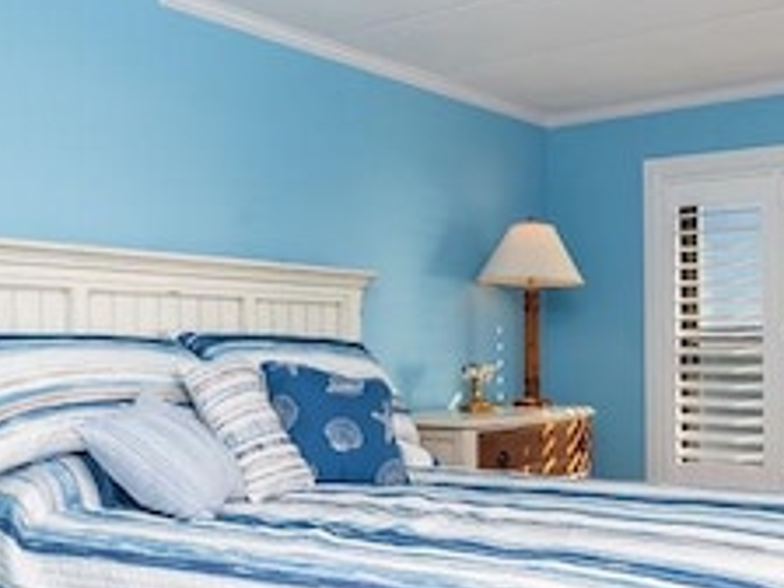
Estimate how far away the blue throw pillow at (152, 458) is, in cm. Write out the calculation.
Edges: (115, 408), (214, 515)
Actual size ≈ 33.0 cm
Apparent size = sqrt((214 - 115)^2 + (515 - 408)^2) = 146 px
Focal length ≈ 1090 px
Depth = focal length * actual size / apparent size = 1090 * 33.0 / 146 = 246.4 cm
